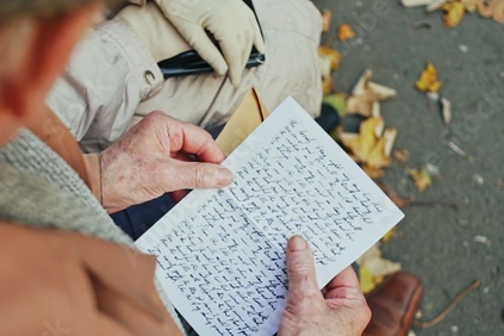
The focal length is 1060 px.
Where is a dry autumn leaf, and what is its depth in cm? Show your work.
Pixel: (371, 145)
Edges: (367, 119), (374, 178)
Span in pixels = sqrt((374 - 367)^2 + (178 - 119)^2) = 59 px
Physical span: about 8.1 cm
Depth = focal length * physical span / span in pixels = 1060 * 8.1 / 59 = 145.5 cm
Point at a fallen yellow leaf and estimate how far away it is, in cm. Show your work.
Pixel: (367, 97)
Edges: (352, 113), (378, 84)
Span in pixels = sqrt((378 - 352)^2 + (113 - 84)^2) = 39 px
Physical span: about 5.6 cm
Depth = focal length * physical span / span in pixels = 1060 * 5.6 / 39 = 152.2 cm
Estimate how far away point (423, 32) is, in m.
1.51
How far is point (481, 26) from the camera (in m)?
1.51
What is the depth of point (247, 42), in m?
1.11
